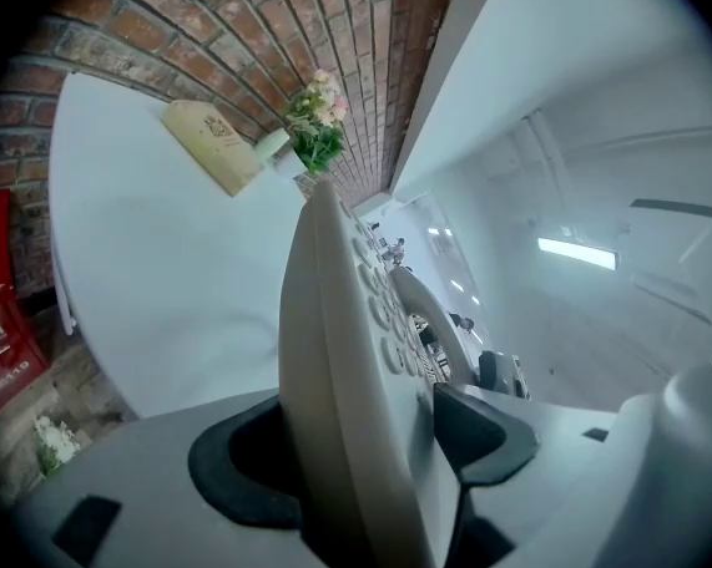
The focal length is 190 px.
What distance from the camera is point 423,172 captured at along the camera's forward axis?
7.387 ft

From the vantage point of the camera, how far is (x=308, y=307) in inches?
3.31

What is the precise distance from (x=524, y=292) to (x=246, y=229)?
403.7cm

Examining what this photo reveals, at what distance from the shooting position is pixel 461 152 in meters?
1.939

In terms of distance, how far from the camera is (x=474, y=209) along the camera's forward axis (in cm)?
275.7

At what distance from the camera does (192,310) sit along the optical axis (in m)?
0.174

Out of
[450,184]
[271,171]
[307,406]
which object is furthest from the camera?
[450,184]

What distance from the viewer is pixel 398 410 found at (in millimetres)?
64

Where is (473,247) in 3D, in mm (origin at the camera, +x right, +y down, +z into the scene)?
(2042, -673, 2947)

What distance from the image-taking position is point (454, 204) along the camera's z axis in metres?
2.858

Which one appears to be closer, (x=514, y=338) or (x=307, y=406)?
(x=307, y=406)

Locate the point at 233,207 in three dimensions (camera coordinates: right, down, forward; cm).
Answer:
(-23.6, -15.0, 32.2)

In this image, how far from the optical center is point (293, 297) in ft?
0.296

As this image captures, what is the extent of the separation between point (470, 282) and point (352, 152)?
10.872 ft

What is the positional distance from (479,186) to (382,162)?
2170 millimetres

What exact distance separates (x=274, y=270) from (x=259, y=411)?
1.082ft

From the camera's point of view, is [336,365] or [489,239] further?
[489,239]

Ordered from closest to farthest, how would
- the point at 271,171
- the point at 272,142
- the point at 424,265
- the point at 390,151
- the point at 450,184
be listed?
1. the point at 272,142
2. the point at 271,171
3. the point at 390,151
4. the point at 450,184
5. the point at 424,265

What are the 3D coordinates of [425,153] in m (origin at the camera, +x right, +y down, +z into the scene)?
(0.568, -1.107, 1.363)

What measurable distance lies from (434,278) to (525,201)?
220.8 centimetres

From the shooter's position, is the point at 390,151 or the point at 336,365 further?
the point at 390,151

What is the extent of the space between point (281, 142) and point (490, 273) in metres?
3.628

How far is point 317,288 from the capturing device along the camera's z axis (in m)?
0.086
